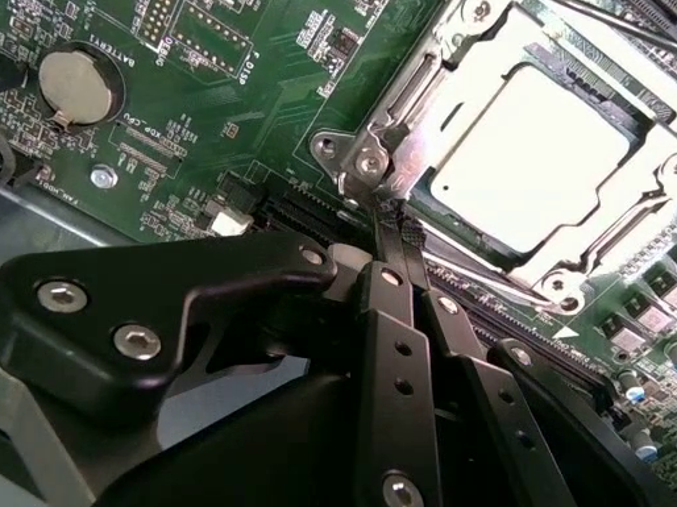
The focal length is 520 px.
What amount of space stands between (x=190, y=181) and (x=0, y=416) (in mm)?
98

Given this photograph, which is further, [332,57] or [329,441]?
[332,57]

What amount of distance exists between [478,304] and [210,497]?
0.127 m

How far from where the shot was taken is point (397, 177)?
0.146 meters

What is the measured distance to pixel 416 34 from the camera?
0.134 meters

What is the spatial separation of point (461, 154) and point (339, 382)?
0.257 feet

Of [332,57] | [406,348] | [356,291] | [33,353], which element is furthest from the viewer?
[332,57]

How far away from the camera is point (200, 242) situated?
0.323 feet

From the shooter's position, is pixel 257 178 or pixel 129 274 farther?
pixel 257 178

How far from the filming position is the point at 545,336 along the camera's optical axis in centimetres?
17.7

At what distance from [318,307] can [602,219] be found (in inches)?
3.60

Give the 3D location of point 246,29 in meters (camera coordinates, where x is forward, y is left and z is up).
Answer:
(0.138, 0.024, 0.058)

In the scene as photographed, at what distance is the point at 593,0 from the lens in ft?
0.411

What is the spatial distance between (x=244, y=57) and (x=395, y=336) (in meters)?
0.089

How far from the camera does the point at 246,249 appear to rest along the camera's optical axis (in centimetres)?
10.3

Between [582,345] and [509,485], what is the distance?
12.3 cm

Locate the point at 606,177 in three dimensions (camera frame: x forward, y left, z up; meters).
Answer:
(0.141, -0.073, 0.021)

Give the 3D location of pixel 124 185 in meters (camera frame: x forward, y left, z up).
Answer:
(0.163, 0.066, 0.021)

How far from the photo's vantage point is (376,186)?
15.1 centimetres

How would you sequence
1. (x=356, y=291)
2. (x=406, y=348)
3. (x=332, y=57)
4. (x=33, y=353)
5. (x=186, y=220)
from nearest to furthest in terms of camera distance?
1. (x=33, y=353)
2. (x=406, y=348)
3. (x=356, y=291)
4. (x=332, y=57)
5. (x=186, y=220)

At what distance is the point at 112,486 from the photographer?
59 millimetres

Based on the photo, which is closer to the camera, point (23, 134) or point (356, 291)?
point (356, 291)

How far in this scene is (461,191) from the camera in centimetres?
14.5
